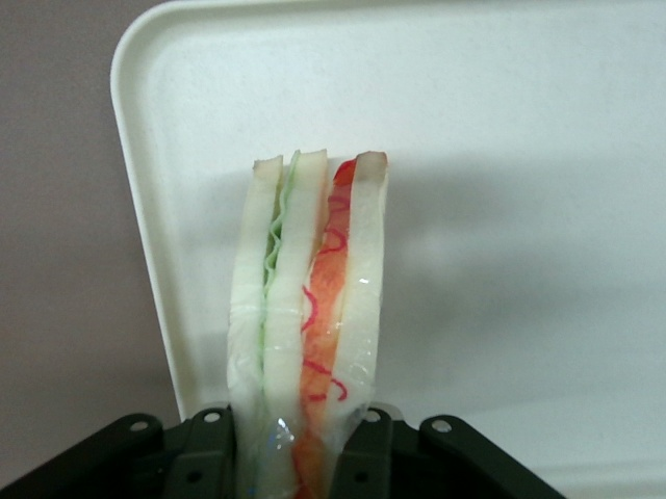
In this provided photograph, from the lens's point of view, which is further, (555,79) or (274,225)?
(555,79)

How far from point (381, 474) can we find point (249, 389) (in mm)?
45

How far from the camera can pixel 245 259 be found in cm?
13.0

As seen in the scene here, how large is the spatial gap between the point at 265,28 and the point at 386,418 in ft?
0.508

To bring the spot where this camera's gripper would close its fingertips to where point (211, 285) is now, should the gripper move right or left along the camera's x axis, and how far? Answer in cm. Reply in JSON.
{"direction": "left", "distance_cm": 4.9}

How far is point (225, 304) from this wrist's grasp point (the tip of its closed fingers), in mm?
63

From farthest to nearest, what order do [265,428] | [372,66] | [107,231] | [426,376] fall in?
[426,376], [107,231], [372,66], [265,428]

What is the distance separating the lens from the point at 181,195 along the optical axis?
185mm

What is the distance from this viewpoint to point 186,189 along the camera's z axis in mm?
184

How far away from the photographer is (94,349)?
21.1 centimetres

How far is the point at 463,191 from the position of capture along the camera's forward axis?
7.41 inches

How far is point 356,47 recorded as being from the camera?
0.169m

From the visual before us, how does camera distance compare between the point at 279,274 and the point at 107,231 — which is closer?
the point at 279,274

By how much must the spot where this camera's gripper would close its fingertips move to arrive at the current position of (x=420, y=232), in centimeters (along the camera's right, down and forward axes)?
(5.3, -6.3, 3.0)

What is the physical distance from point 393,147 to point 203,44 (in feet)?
0.299

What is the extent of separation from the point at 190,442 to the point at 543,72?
194mm

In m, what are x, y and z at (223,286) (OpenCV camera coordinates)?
(-0.055, 0.015, 0.198)

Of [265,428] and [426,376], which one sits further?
[426,376]

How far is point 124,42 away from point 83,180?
2.59 inches

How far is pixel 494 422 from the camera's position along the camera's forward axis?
223 millimetres

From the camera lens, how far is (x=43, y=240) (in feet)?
0.636

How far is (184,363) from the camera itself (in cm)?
20.8

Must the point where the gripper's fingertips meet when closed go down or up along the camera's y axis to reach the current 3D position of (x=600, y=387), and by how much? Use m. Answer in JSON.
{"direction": "down", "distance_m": 0.020}

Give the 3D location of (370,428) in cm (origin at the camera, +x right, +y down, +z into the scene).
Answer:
(1.0, 4.7, 10.9)

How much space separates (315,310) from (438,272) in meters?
0.099

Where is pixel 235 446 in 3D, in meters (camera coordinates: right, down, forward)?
(-0.027, 0.051, 0.106)

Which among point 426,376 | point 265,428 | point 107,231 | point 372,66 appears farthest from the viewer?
point 426,376
